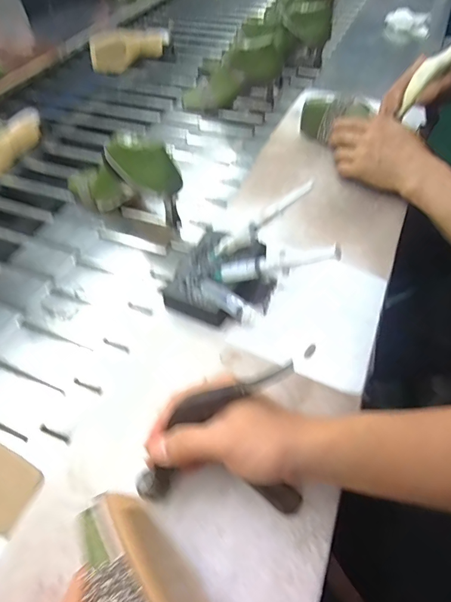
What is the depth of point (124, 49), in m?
1.08
